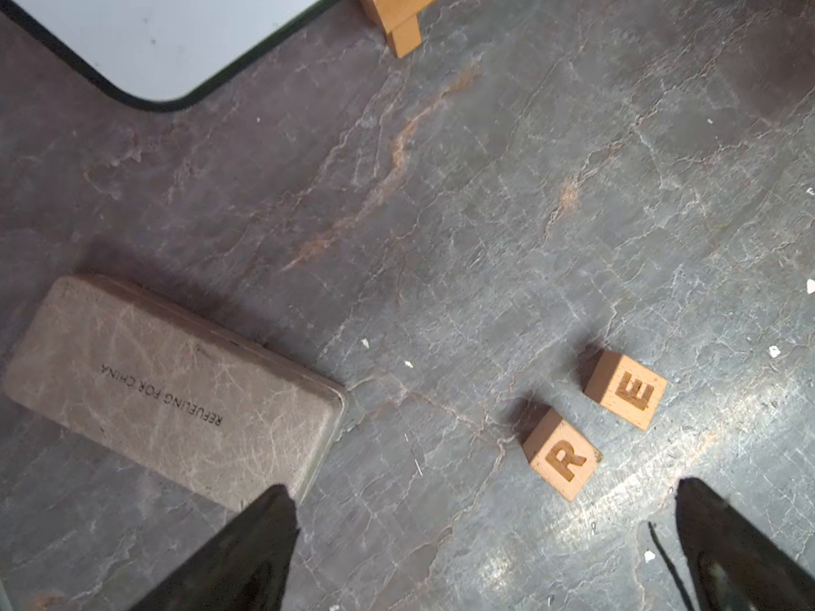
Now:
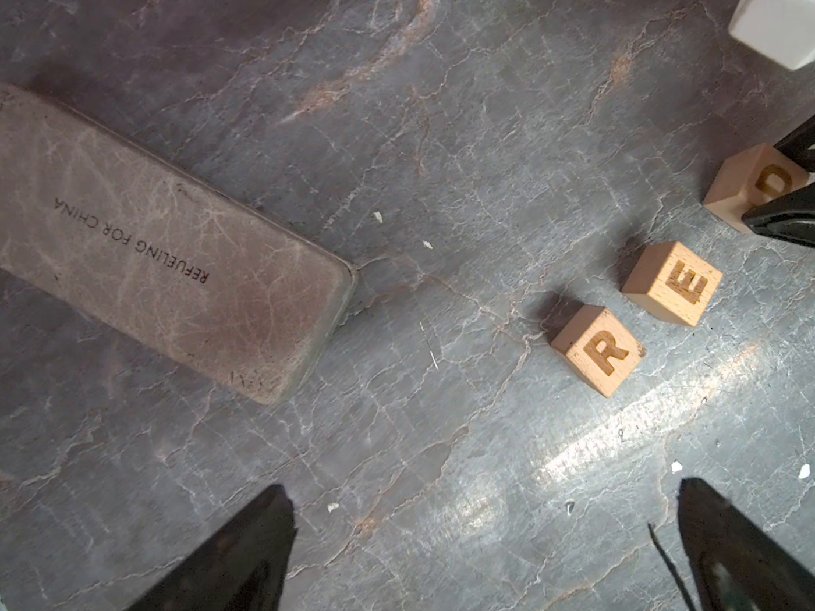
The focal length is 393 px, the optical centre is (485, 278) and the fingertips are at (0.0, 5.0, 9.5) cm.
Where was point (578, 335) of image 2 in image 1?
[539, 446]
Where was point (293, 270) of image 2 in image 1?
[291, 409]
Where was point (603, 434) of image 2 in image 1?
[577, 528]
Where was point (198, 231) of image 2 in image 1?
[213, 382]
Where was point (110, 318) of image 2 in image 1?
[143, 460]
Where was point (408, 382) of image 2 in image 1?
[397, 489]
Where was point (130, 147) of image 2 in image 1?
[160, 315]
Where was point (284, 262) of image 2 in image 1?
[283, 402]
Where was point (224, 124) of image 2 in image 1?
[236, 276]
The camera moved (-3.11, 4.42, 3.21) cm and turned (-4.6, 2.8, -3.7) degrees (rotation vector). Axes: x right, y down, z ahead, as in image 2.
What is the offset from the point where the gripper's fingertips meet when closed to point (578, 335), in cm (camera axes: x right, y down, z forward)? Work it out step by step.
Match in image 1: (539, 446)
Lens distortion: small, but non-square pixels can throw off triangulation
Estimated depth ≈ 19.5 cm
Right of the camera = (x − centre x) × depth ÷ focal length = (578 − 485) × 19.5 ÷ 393 = 4.6 cm
Down from the camera = (y − centre y) × depth ÷ focal length = (335 − 278) × 19.5 ÷ 393 = 2.8 cm
Offset = (right, down, depth) − fingertips = (4.6, 2.8, 19.5) − (0.0, 5.0, 9.5) = (4.6, -2.2, 10.0) cm
Between the fingers? no
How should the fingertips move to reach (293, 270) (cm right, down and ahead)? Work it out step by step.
Match in image 1: (291, 409)
Lens distortion: small, but non-square pixels can throw off triangulation
Estimated depth ≈ 17.3 cm
Right of the camera = (x − centre x) × depth ÷ focal length = (293 − 485) × 17.3 ÷ 393 = -8.5 cm
Down from the camera = (y − centre y) × depth ÷ focal length = (270 − 278) × 17.3 ÷ 393 = -0.4 cm
Offset = (right, down, depth) − fingertips = (-8.5, -0.4, 17.3) − (0.0, 5.0, 9.5) = (-8.5, -5.4, 7.8) cm
Between the fingers? no
